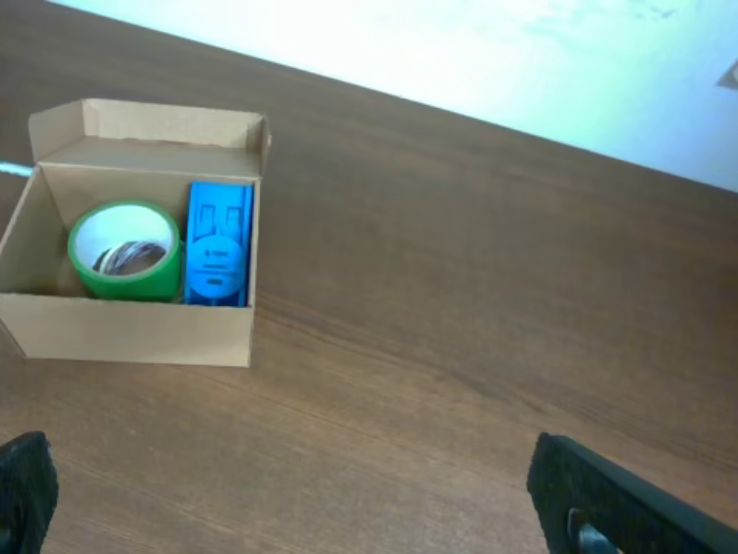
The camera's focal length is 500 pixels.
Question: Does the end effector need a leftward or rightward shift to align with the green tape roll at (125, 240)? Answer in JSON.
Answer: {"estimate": "left"}

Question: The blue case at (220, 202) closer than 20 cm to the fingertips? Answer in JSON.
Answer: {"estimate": false}

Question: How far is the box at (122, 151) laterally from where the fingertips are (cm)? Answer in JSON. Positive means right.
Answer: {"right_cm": -16.3}

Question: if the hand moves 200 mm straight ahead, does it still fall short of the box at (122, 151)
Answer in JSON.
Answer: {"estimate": true}

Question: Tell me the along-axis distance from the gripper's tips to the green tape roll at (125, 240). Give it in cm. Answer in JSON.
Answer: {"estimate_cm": 34.8}

